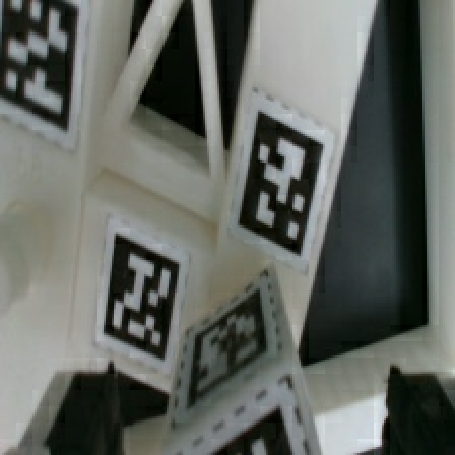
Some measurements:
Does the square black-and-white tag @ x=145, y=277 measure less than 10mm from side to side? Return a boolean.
False
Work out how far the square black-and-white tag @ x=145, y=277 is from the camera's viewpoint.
It's roughly 9.7cm from the lens.
